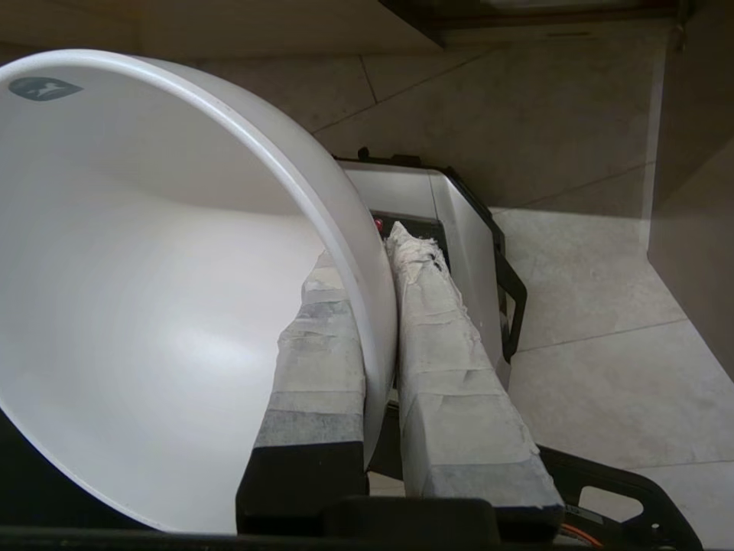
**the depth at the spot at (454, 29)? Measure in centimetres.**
98.8 centimetres

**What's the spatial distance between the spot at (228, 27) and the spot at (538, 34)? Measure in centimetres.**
59.2 centimetres

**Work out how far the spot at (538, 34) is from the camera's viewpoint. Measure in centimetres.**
96.2 centimetres

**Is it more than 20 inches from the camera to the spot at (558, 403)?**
yes

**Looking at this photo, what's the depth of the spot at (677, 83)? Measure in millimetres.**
851 millimetres

